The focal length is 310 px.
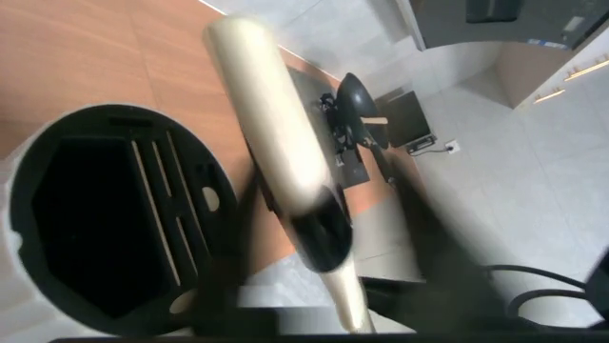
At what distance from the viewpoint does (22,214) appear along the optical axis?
0.12 m

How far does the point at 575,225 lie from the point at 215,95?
2.34 metres

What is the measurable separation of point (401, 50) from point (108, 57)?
1.12 metres

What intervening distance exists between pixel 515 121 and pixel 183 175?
233.9 centimetres

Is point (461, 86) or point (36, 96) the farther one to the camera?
point (461, 86)

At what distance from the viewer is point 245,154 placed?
24.52 inches

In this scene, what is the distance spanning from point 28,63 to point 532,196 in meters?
2.46

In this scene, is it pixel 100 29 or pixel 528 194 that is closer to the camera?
pixel 100 29

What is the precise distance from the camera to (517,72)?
164.8cm

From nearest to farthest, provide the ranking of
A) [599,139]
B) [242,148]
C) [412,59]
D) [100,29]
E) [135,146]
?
1. [135,146]
2. [100,29]
3. [242,148]
4. [412,59]
5. [599,139]

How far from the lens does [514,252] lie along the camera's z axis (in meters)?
2.04

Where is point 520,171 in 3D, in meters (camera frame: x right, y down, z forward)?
(1.421, -0.010, 2.007)

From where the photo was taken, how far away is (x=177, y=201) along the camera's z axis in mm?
192

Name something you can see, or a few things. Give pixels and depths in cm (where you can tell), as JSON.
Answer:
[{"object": "spatula", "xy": [271, 133]}, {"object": "holder", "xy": [95, 124], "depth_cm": 15.9}]

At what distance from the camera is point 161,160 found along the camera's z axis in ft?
0.62

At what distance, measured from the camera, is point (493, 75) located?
6.624 ft

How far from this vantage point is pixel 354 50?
44.72 inches

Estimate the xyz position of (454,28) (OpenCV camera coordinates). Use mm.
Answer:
(469, -454, 954)
